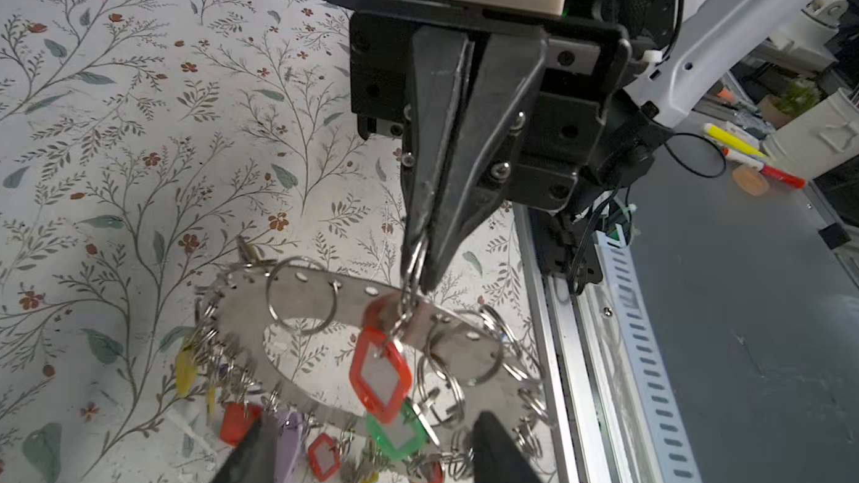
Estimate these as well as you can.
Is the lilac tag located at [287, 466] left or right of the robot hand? left
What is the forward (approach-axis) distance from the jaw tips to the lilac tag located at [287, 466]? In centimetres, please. 10.3 centimetres
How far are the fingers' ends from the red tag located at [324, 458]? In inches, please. 8.6 inches
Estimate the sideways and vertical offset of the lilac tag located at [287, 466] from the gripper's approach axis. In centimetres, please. 5.1 centimetres left; 17.0 centimetres down
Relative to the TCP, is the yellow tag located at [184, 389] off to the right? nope
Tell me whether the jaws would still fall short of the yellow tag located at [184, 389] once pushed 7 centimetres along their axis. yep
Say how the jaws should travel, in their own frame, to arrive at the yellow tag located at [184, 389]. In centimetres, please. 12.1 centimetres left; 13.8 centimetres down; 13.2 centimetres forward
